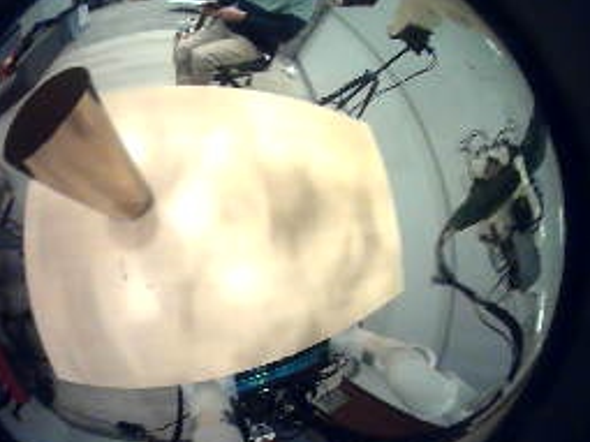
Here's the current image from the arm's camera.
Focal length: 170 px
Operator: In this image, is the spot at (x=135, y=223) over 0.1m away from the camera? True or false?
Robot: True
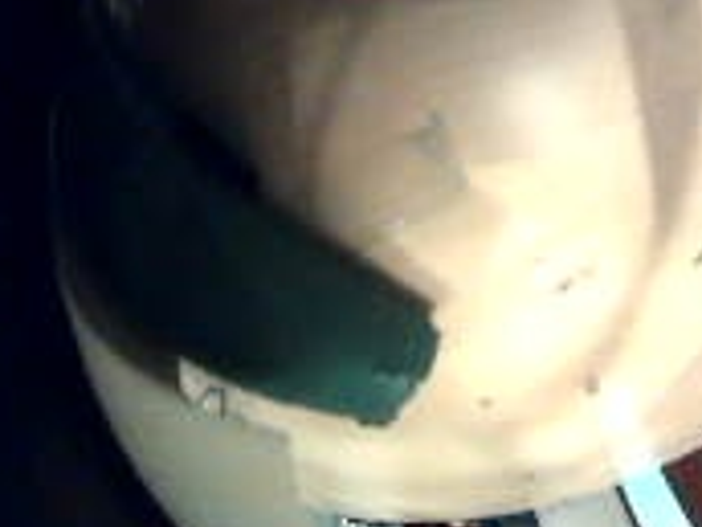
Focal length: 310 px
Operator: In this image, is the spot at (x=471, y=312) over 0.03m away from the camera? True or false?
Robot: True
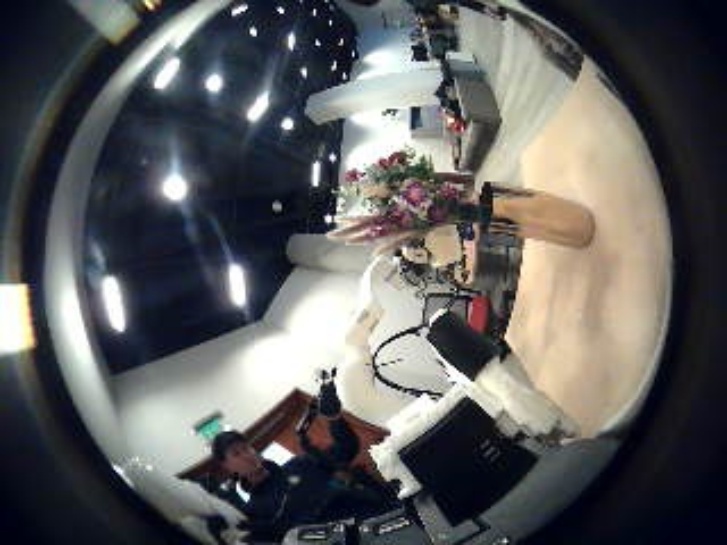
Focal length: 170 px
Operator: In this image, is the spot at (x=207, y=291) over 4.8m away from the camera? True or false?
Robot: False
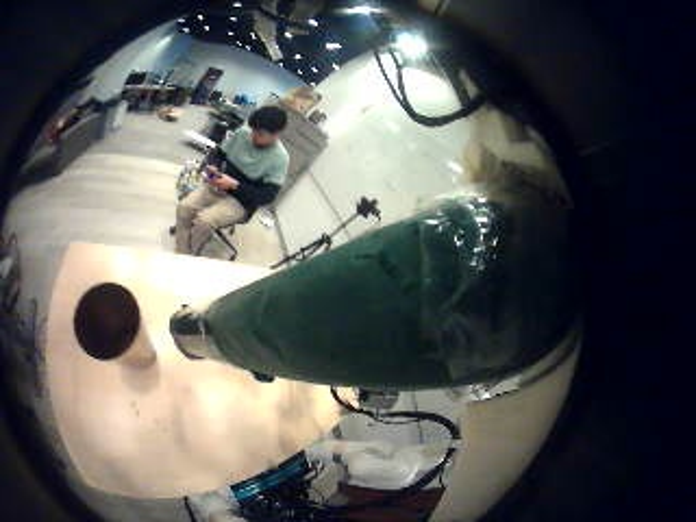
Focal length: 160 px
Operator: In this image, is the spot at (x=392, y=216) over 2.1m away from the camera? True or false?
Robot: False
